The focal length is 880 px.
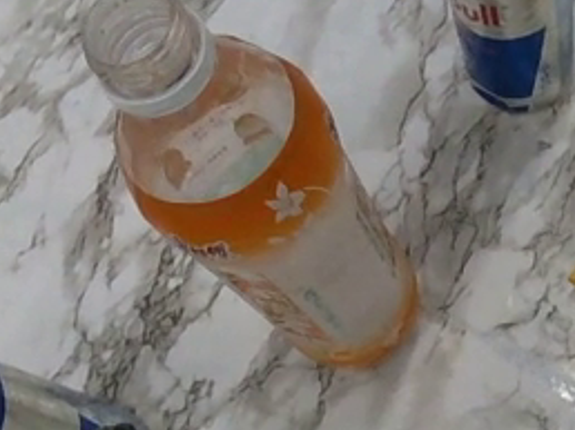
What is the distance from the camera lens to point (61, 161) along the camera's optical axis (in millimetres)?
504

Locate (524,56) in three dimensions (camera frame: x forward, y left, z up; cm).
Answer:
(38.0, -10.3, 6.9)

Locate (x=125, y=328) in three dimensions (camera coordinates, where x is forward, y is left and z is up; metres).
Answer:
(0.450, 0.080, -0.058)

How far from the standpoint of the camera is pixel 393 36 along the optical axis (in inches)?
18.41

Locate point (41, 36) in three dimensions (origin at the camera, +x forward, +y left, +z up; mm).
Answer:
(544, 139, 100)

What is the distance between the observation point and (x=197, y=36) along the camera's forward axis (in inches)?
9.01

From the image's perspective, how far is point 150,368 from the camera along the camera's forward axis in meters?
0.437

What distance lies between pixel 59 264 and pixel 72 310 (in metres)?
0.029

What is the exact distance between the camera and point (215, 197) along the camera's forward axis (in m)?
0.249

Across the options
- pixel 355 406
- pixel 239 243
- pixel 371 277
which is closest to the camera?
pixel 239 243

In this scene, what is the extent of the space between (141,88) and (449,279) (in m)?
0.220

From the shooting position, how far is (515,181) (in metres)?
0.413

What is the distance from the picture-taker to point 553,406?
365mm

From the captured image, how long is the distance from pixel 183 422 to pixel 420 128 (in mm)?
185

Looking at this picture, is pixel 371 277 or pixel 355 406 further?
pixel 355 406

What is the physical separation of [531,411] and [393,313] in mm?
77

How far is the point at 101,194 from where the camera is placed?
19.16 inches

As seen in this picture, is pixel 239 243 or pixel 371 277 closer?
pixel 239 243

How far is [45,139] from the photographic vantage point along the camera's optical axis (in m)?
0.513

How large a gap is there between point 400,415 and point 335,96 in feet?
0.562

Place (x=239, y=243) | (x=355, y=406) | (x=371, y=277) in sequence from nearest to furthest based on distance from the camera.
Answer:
(x=239, y=243) → (x=371, y=277) → (x=355, y=406)

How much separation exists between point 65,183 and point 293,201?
267mm
